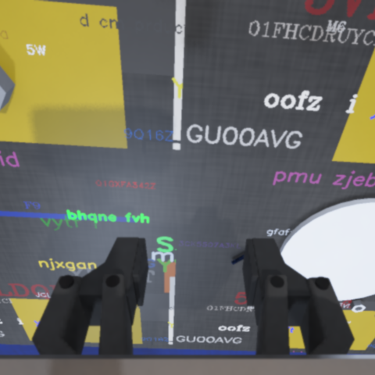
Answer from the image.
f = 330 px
[request] At what distance from the camera does the coaster at x=361, y=245 appear?
[reply] ~222 mm
[request] At what distance from the camera does the surface at x=132, y=180 appear?
[reply] ~198 mm
[request] At what distance from the camera does the surface at x=10, y=227 appear?
[reply] ~225 mm
[request] At what distance from the camera does the surface at x=230, y=156 appear?
[reply] ~185 mm
[request] At what distance from the camera does the surface at x=183, y=312 appear?
[reply] ~286 mm
